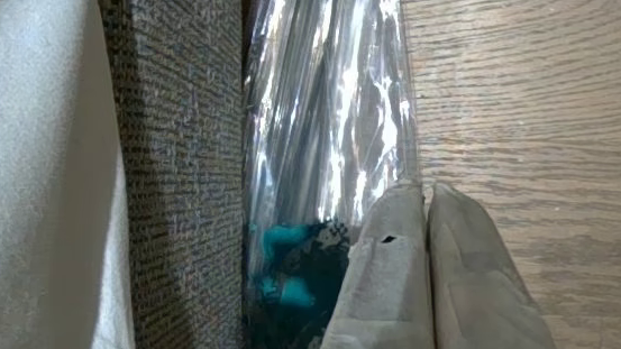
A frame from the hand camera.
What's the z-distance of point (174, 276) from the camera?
Approx. 28.4cm
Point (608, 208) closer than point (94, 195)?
No
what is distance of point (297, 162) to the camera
Approx. 47.2cm
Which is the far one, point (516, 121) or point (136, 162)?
Point (516, 121)
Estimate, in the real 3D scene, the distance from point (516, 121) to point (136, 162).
Approx. 35.0cm
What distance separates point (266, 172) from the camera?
Approx. 47.4cm
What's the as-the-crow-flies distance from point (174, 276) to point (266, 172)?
Approx. 19.6cm
